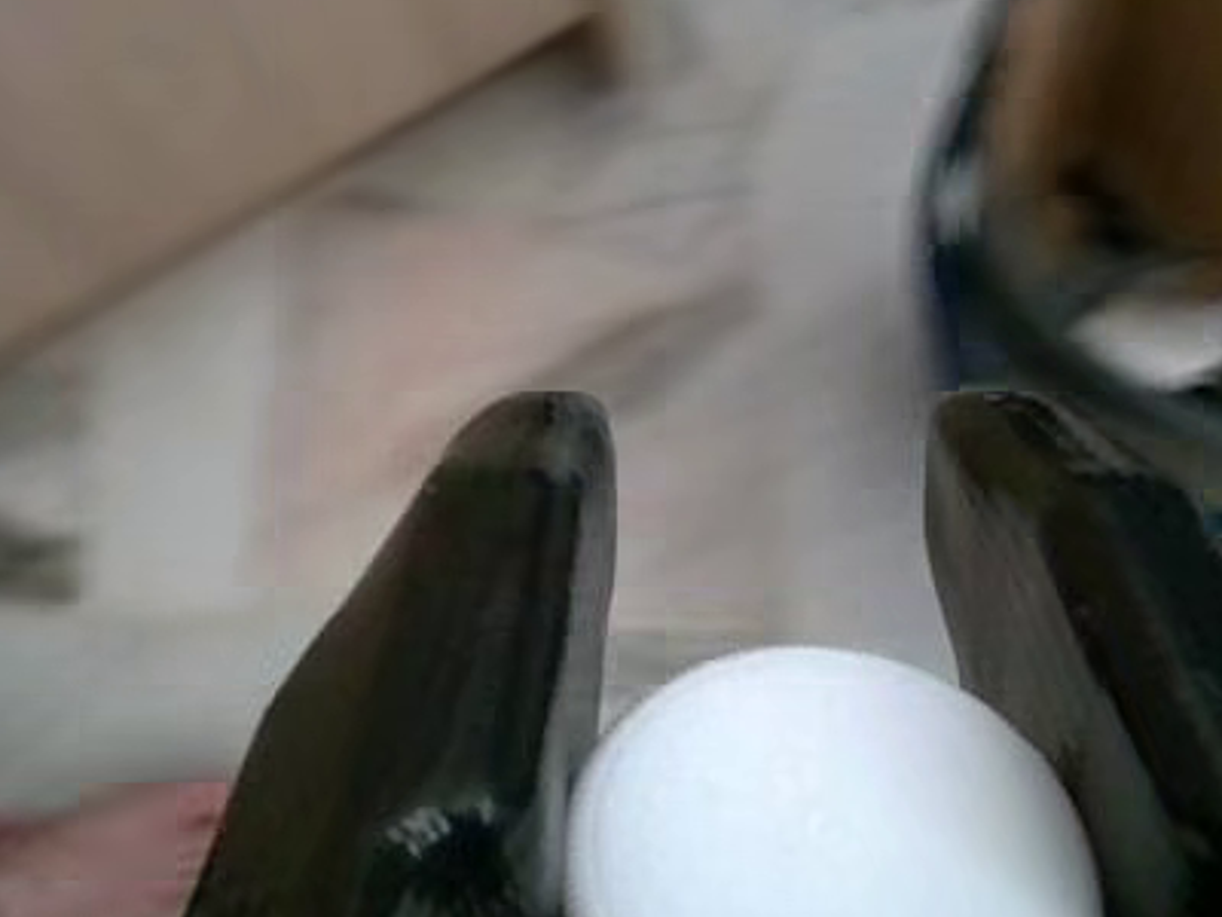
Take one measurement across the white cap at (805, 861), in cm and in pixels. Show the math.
Actual size ~ 2.7 cm
Edge pixels: (572, 861), (1092, 861)
Apparent size = 1092 - 572 = 520 px
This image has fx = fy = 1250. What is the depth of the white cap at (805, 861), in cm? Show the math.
Depth = focal length * actual size / apparent size = 1250 * 2.7 / 520 = 6.5 cm
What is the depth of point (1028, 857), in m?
0.063
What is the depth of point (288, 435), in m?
0.788
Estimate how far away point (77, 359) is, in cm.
82.2
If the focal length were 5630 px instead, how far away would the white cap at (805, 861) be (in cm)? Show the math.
Depth = focal length * actual size / apparent size = 5630 * 2.7 / 520 = 29.2 cm
